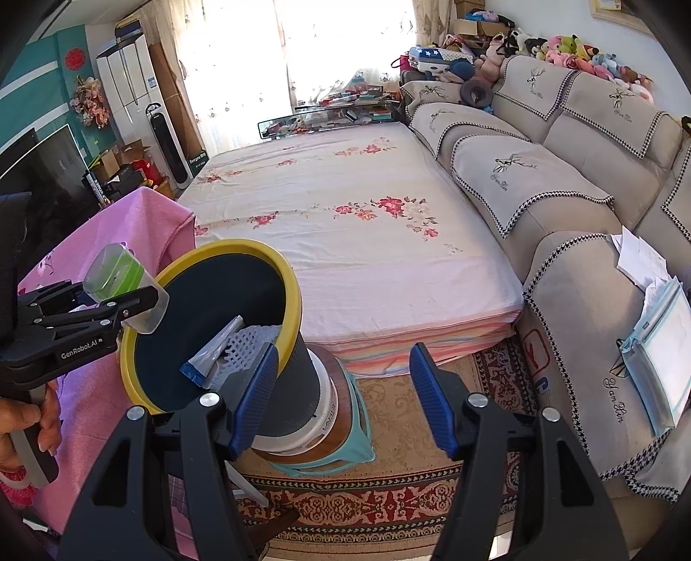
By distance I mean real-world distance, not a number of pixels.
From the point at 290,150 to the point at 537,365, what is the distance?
1.97 m

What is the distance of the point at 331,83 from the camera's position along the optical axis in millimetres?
2068

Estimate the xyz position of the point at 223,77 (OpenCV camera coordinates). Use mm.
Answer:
(-1155, -1992, 1812)

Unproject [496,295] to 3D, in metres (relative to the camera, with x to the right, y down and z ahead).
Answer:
(0.482, 0.043, 0.736)

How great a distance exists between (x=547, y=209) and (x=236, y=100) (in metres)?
2.71

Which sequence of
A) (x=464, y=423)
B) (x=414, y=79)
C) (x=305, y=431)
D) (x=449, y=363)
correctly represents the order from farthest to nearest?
(x=414, y=79), (x=449, y=363), (x=305, y=431), (x=464, y=423)

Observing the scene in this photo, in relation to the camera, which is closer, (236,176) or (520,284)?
(520,284)

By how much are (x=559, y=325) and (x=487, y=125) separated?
3.687 ft

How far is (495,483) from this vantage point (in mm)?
41

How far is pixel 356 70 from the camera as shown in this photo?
1.96 m

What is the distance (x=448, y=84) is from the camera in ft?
4.57

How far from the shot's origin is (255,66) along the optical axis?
71.03 inches

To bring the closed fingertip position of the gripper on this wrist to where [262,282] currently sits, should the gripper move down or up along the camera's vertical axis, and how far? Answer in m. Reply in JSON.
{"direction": "up", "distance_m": 0.037}

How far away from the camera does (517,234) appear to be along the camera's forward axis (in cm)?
69.9

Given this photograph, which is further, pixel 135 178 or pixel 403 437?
pixel 135 178

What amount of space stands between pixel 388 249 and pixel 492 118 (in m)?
1.15

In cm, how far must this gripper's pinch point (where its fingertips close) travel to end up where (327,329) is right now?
62.4

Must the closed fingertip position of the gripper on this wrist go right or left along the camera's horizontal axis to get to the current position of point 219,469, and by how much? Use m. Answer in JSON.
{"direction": "left", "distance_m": 0.032}

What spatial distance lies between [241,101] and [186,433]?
9.432 ft

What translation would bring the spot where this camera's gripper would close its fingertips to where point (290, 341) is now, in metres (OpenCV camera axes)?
(-0.043, 0.011, 0.080)

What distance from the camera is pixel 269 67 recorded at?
184.8 cm

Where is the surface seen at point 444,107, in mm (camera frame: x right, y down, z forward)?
(621, -1066, 1275)

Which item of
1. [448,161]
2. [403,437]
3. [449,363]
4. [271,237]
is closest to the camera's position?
[403,437]

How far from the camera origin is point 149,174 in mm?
1734

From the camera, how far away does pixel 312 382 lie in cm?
37.5

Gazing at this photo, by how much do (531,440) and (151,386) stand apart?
0.33 m

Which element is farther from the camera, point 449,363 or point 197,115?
point 197,115
